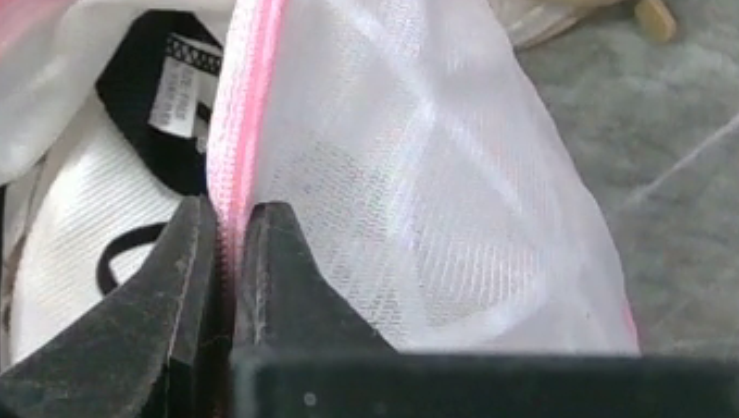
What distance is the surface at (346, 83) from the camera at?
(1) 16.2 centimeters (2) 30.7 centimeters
(1)
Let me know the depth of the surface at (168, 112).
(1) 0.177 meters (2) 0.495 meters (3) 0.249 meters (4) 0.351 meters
(3)
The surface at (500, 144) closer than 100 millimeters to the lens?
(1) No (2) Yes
(1)
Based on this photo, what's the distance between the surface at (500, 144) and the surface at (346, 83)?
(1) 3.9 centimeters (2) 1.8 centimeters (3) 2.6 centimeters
(1)
